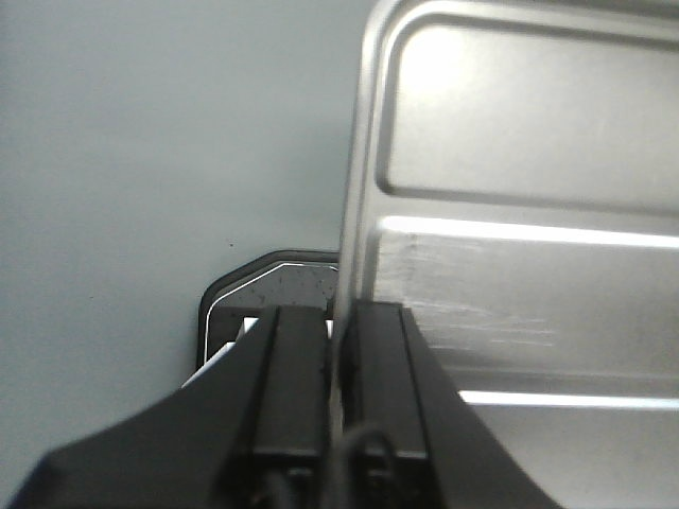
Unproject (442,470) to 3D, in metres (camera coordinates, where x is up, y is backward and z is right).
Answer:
(-0.030, -0.067, 0.015)

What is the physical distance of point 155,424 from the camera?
0.072 meters

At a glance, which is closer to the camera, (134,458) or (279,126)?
(134,458)

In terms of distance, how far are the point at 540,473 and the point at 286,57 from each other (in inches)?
33.49

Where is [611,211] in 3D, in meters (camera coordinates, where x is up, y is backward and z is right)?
(0.004, -0.124, 0.067)

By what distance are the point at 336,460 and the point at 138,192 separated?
0.840 m

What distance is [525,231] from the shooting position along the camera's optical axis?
0.405 ft

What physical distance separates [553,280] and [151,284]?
0.904 meters

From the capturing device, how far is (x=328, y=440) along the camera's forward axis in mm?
83

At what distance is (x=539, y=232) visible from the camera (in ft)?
0.406

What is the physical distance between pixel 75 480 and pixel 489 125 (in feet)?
0.333

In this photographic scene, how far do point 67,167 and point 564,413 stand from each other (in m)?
0.996

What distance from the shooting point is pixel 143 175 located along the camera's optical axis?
2.789 feet

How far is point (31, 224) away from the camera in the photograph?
38.89 inches

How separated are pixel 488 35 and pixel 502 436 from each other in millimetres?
100

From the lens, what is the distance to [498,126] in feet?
0.386

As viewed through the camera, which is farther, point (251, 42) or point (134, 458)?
point (251, 42)

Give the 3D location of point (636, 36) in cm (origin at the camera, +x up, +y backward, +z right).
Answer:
(4.3, -11.6, 6.8)

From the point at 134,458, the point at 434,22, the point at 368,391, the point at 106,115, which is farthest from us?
the point at 106,115

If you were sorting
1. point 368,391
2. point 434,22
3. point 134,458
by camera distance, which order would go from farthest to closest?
point 434,22 > point 368,391 > point 134,458

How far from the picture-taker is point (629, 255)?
0.127m

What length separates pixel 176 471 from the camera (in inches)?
2.45

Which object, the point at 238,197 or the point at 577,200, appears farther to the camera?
the point at 238,197
